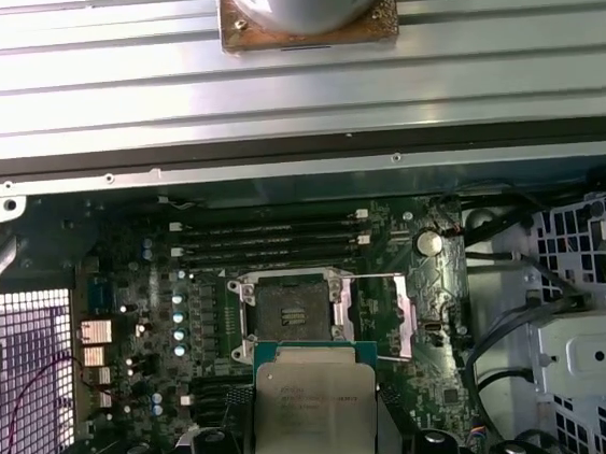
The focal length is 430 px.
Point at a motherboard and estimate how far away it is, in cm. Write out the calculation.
Position in the image: (187, 282)
Opposite edges: (80, 326), (467, 313)
Size in pixels = sqrt((467 - 80)**2 + (326 - 313)**2) = 387 px
Actual size ~ 30.1 cm
Distance = focal length * actual size / size in pixels = 430 * 30.1 / 387 = 33.4 cm
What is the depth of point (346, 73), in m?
0.38
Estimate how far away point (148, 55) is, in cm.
38.7
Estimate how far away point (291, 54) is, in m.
0.38
